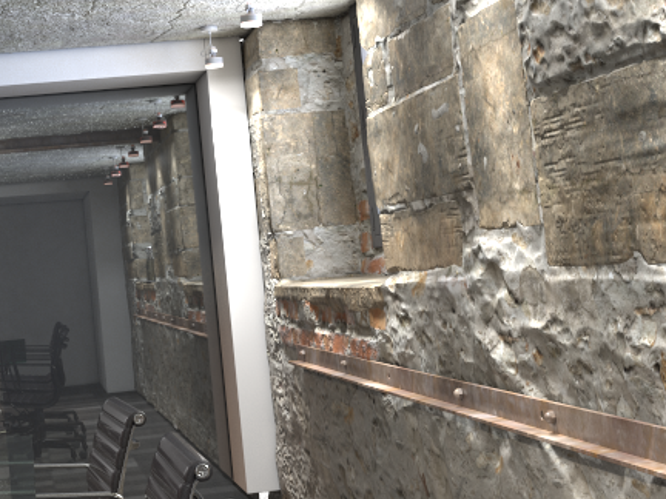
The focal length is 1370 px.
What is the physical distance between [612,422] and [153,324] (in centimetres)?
390

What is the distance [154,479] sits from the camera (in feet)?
9.13

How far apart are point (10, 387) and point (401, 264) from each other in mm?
2801

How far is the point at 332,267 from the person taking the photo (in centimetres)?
562

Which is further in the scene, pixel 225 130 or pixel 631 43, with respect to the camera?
pixel 225 130

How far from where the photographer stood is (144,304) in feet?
20.2

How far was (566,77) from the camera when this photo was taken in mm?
2577

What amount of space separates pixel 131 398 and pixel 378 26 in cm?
287

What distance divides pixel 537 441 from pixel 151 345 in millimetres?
3467

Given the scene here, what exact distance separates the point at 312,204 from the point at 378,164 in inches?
67.8

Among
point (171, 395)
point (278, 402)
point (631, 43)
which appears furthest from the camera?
point (171, 395)

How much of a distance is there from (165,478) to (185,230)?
3.64 metres

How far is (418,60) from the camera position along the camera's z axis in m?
3.46

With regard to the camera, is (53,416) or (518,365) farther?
(53,416)

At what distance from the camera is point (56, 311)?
6.06 metres

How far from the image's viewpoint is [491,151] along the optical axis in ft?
9.91

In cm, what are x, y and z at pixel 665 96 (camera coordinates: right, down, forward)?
(52, -24, 223)

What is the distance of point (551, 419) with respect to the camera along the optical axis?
273 centimetres

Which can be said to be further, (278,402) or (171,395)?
(171,395)

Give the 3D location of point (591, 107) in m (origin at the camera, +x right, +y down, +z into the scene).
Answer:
(0.46, -0.26, 2.50)

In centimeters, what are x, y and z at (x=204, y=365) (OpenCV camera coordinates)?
(-58, 53, 620)

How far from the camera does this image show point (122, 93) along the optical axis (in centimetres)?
615

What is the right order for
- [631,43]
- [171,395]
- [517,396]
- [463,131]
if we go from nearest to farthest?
[631,43], [517,396], [463,131], [171,395]
